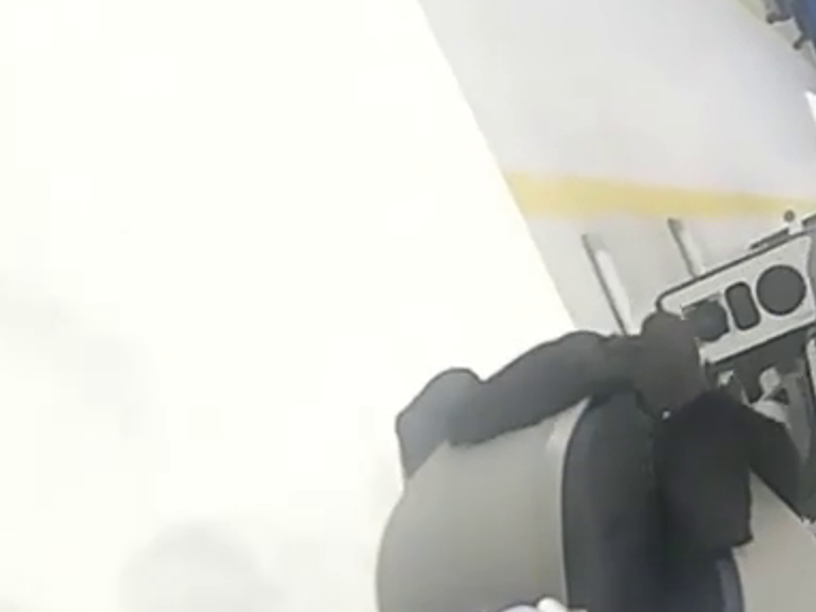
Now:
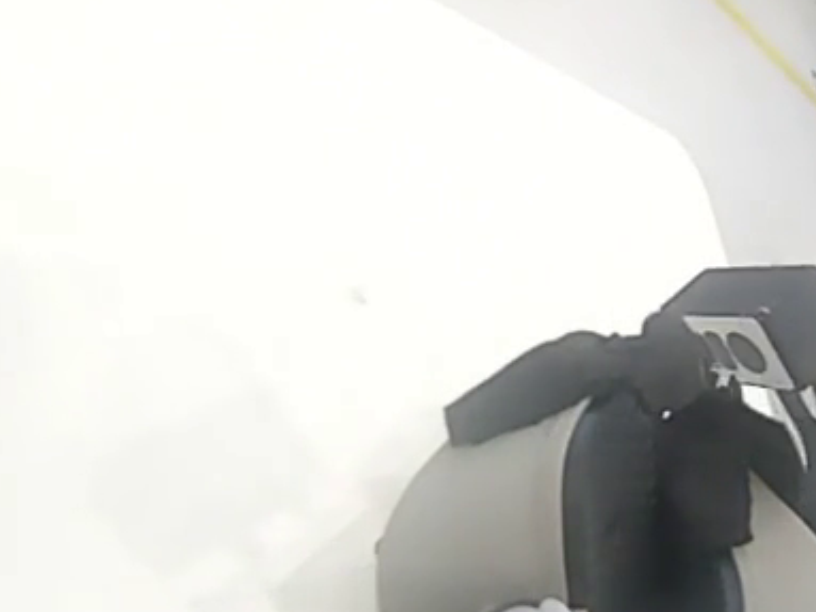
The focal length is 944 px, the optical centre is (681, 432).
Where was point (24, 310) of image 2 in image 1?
out of view
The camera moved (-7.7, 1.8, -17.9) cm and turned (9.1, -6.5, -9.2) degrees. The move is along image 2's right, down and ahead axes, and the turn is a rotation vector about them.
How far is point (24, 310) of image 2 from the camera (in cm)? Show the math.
Match in image 1: out of view, so can't triangulate
Depth ≈ 27.8 cm
